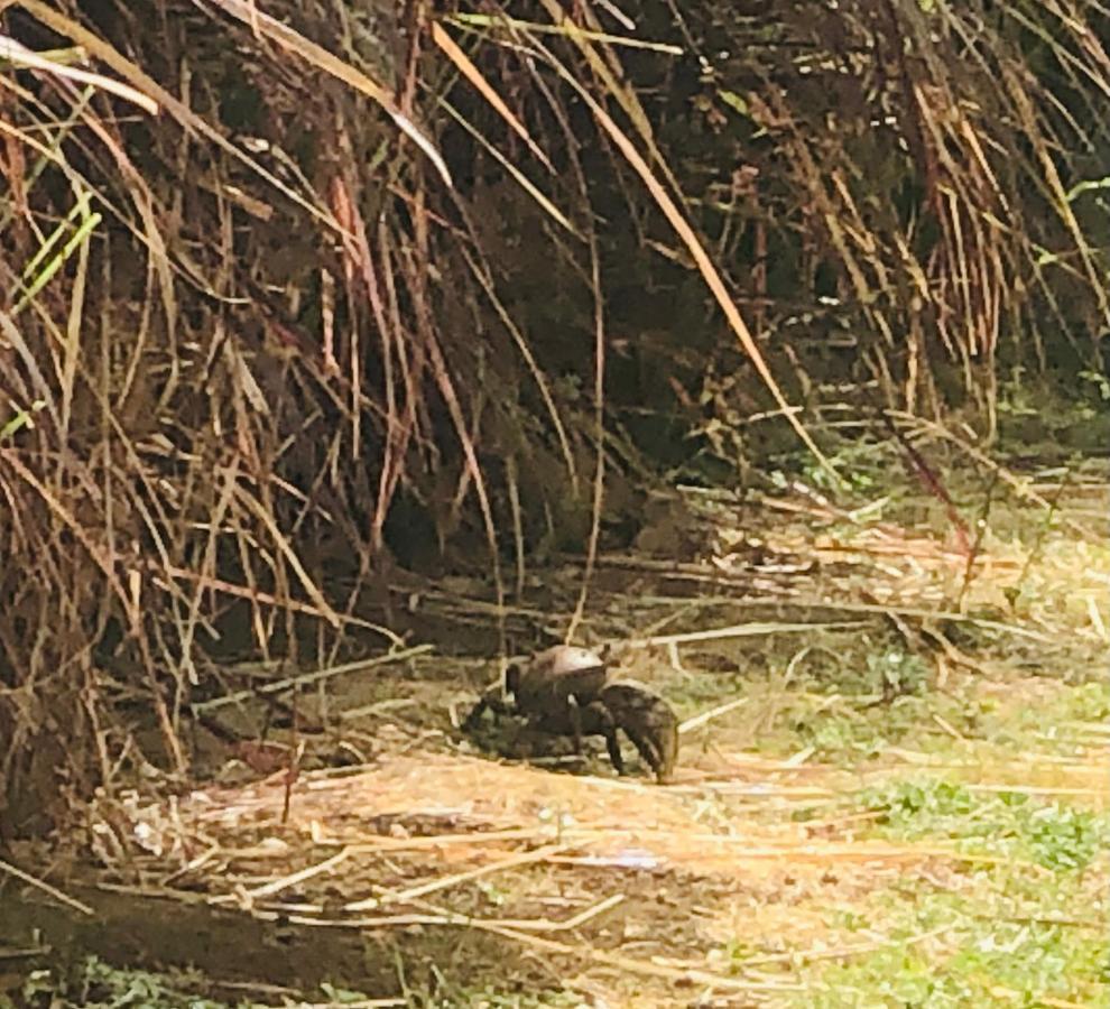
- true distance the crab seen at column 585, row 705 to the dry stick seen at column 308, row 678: 0.20 m
